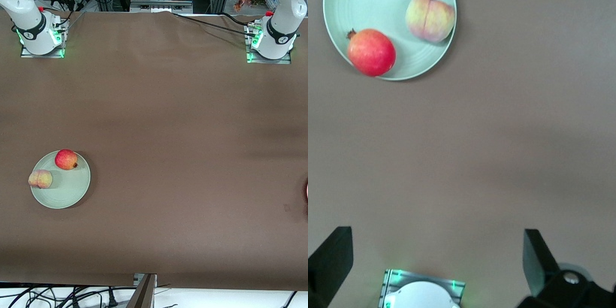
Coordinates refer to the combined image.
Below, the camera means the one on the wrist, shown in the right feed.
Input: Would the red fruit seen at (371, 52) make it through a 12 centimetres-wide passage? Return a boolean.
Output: True
